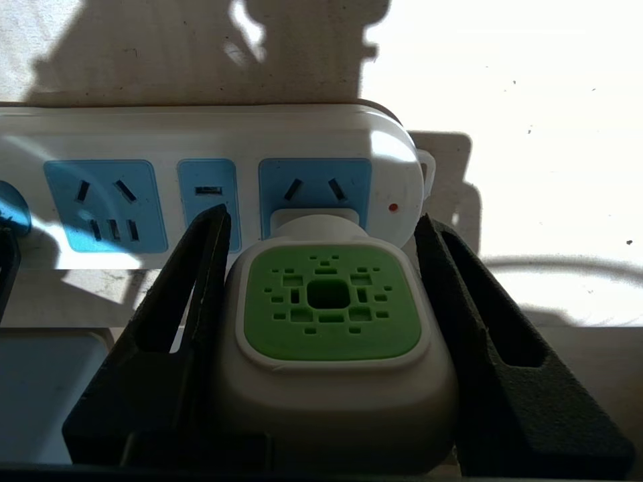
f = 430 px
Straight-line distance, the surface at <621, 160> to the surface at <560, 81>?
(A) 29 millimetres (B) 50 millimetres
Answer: (B) 50 millimetres
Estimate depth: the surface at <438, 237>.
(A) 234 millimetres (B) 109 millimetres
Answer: (B) 109 millimetres
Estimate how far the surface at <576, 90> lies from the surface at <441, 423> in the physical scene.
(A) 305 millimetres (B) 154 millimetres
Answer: (B) 154 millimetres
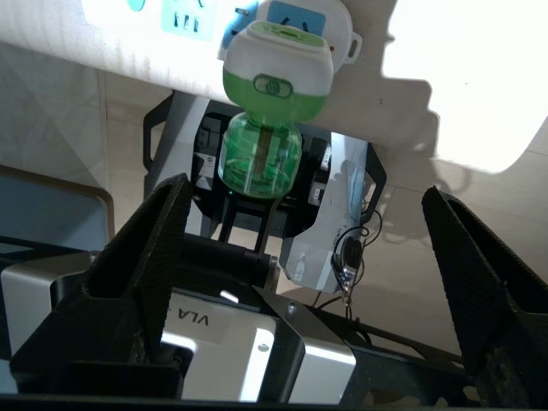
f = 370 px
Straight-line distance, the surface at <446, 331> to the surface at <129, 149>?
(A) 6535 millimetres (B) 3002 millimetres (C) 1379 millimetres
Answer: (C) 1379 millimetres
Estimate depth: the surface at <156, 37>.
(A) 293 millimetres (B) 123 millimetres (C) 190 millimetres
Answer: (A) 293 millimetres
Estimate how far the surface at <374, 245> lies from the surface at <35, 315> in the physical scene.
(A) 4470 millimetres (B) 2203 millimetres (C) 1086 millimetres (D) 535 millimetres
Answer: (C) 1086 millimetres
